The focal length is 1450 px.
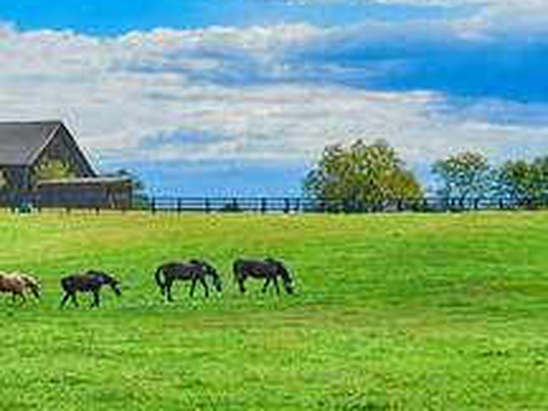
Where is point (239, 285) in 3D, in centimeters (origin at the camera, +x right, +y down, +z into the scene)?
(-134, 312, 5663)

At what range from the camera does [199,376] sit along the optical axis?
82.7 ft

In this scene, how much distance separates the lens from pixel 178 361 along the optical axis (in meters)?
28.6

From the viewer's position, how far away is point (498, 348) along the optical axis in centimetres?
3178

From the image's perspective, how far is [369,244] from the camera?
71967 mm

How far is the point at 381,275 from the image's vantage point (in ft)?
193

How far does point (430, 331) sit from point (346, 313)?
8282 millimetres

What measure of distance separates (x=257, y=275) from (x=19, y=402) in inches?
1403

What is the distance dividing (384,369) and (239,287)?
2987 cm

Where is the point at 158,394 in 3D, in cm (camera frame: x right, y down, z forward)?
(-180, 294, 2256)

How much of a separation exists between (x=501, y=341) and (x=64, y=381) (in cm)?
1298

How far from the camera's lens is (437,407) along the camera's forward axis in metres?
21.4

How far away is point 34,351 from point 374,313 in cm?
1658

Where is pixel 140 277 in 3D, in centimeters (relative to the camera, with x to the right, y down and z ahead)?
(-585, 317, 6363)

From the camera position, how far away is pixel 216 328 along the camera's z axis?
3955cm

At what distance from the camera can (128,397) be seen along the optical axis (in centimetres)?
2232

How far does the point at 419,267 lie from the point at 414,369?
111 ft

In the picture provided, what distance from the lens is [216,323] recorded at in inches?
1658
